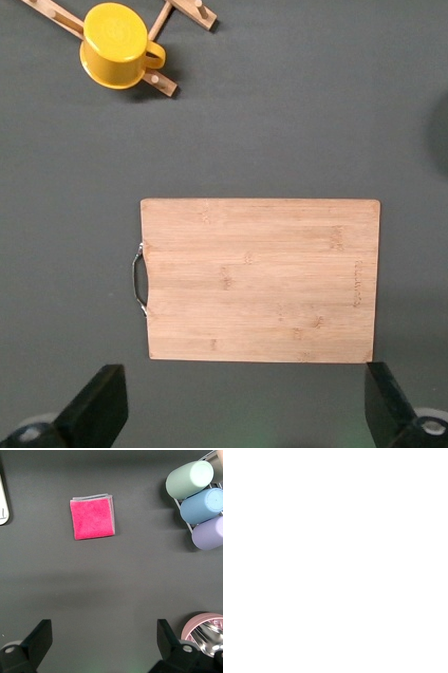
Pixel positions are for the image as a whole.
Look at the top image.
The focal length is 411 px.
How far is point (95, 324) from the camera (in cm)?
61.1
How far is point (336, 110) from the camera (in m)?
0.553
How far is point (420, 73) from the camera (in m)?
0.542
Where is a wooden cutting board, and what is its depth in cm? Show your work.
Location: (259, 278)
Edges: (148, 281), (376, 281)
Span in pixels = 376 - 148 = 228 px
Real span ≈ 32.6 cm
Distance from the camera = focal length * real span / span in pixels = 411 * 32.6 / 228 = 58.8 cm
